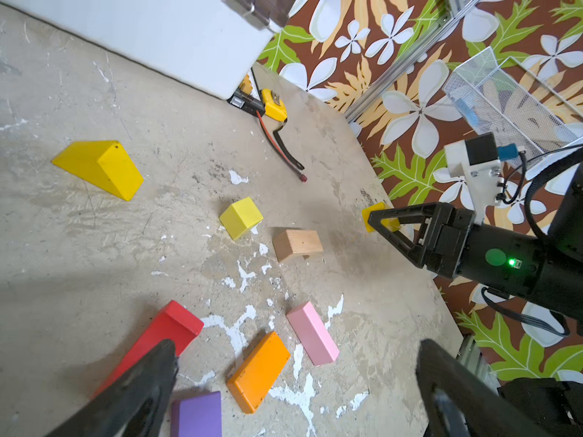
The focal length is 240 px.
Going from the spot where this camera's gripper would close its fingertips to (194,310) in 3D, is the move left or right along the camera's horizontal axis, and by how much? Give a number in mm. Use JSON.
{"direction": "left", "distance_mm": 86}

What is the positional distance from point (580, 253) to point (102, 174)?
0.37 meters

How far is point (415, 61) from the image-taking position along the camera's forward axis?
0.75 meters

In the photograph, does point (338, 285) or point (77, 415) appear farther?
point (338, 285)

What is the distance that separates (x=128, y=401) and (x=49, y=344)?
0.13 m

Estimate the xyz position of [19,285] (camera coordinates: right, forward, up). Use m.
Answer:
(-0.168, 0.155, -0.038)

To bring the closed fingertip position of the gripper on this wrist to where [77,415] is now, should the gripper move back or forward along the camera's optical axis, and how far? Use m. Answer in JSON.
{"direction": "back", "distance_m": 0.032}

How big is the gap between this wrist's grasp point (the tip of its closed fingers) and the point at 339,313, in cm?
26.4

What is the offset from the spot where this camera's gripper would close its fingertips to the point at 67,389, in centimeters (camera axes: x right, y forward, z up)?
(-13.3, 5.4, -4.4)

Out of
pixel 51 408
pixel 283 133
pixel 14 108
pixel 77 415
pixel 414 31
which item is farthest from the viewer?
pixel 414 31

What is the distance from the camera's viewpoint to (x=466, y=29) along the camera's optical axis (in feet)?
2.16

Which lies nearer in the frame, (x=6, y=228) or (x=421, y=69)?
(x=6, y=228)

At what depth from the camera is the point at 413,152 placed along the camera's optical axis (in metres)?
0.76

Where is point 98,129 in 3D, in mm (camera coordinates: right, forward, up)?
(-182, 235, 78)

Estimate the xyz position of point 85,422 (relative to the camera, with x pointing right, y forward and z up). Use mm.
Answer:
(-49, 60, -45)

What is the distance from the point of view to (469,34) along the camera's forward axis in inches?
25.66

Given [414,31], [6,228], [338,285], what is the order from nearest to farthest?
[6,228]
[338,285]
[414,31]

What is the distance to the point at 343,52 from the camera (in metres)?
0.67

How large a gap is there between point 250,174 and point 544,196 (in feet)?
2.19

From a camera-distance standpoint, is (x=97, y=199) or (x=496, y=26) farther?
(x=496, y=26)

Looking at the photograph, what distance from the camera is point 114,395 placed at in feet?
0.22

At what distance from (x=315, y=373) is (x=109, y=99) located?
13.77 inches

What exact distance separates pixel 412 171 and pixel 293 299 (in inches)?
24.95

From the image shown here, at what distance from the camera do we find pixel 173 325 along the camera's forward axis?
0.18 metres

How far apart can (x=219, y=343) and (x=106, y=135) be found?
0.21 m

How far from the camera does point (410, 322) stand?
46.2cm

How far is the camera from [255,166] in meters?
0.37
